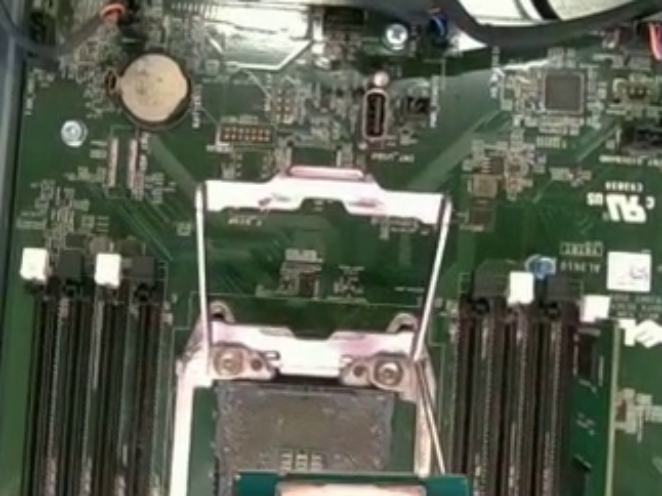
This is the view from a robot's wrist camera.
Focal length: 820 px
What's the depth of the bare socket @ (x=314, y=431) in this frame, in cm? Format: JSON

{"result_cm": 23.7}

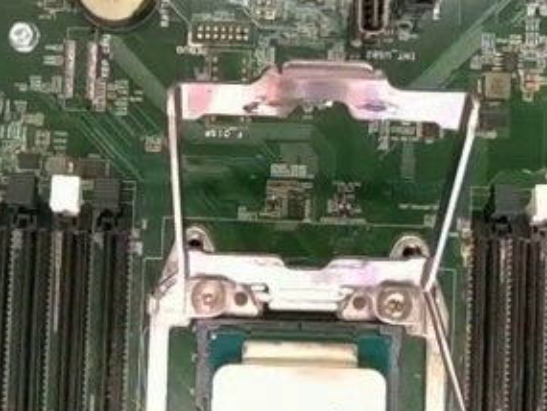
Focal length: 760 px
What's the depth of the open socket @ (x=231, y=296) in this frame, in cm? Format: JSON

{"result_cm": 19.2}

